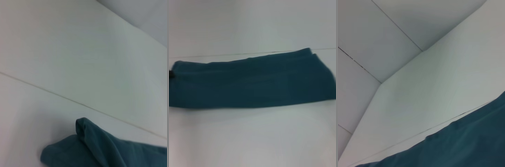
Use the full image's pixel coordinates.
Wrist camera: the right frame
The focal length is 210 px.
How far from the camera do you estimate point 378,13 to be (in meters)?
0.987

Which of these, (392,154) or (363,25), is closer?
(392,154)

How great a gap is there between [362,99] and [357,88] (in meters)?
0.065

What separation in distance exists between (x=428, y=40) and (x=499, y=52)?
0.534 metres

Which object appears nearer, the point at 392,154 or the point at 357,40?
the point at 392,154

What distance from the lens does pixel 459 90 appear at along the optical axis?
570 millimetres

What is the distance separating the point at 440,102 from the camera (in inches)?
23.70

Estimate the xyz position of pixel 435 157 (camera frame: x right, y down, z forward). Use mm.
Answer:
(29, 158, 455)

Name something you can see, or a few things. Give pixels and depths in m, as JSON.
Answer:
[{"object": "shirt", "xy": [468, 142], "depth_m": 0.408}]

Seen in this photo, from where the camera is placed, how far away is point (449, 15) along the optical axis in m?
0.936

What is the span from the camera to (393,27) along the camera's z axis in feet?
3.348

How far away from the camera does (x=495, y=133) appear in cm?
37.4

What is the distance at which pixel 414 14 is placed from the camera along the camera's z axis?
0.959 m

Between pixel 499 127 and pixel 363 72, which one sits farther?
pixel 363 72

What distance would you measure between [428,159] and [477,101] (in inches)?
6.63

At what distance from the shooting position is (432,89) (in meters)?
0.707

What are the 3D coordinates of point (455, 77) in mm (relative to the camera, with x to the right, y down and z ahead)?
(103, -19, 638)

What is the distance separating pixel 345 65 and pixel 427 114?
74.2cm
